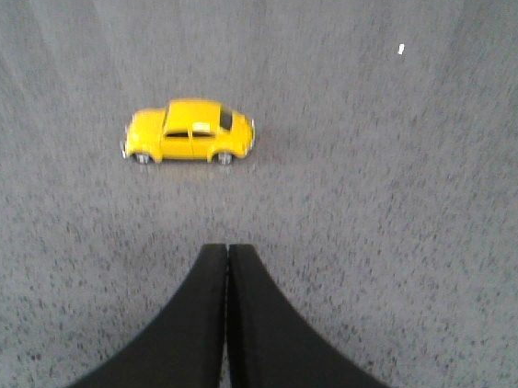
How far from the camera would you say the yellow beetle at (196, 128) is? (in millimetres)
354 mm
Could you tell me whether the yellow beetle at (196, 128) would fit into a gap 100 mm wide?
yep
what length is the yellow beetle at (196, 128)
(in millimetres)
107 mm
